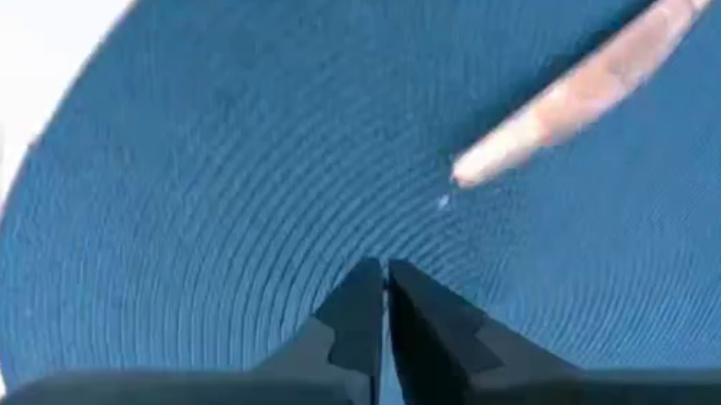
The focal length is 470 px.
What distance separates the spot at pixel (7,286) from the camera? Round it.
about 0.15 m
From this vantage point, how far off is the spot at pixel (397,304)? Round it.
about 0.09 m
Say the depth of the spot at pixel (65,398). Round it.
about 0.03 m
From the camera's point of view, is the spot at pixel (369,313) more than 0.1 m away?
no
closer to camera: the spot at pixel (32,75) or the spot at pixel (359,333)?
the spot at pixel (359,333)
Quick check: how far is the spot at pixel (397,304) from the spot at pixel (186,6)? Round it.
about 0.11 m
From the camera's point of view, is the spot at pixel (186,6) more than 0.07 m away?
yes
